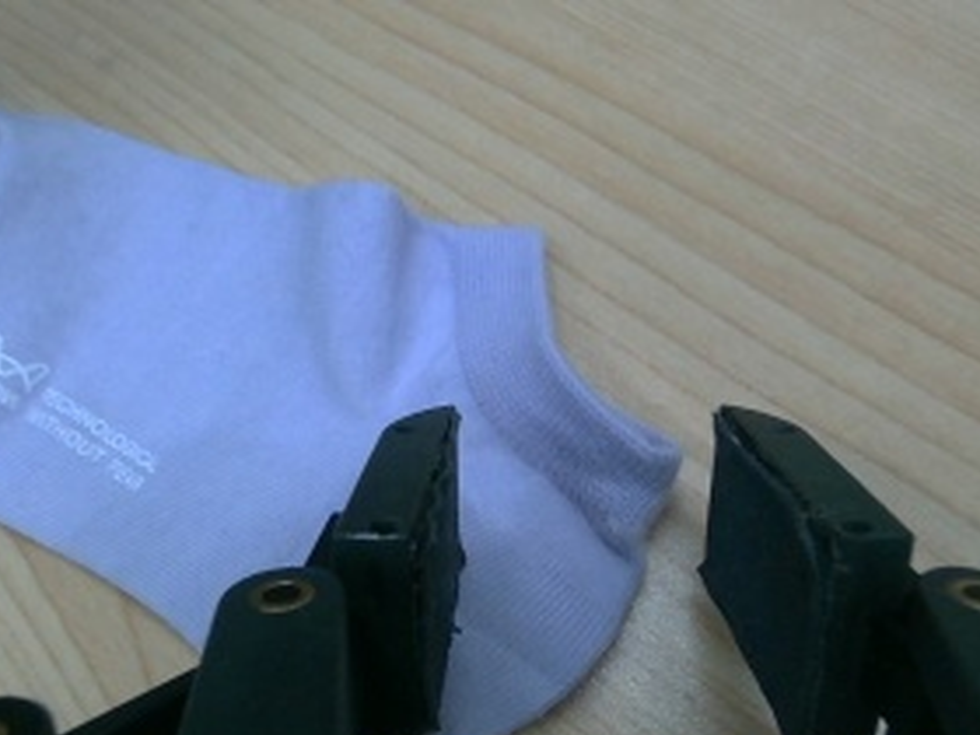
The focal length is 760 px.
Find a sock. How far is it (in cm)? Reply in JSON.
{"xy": [134, 334], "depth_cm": 14.3}
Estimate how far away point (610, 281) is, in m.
0.143
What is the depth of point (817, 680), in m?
0.072
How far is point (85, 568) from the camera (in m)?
0.127
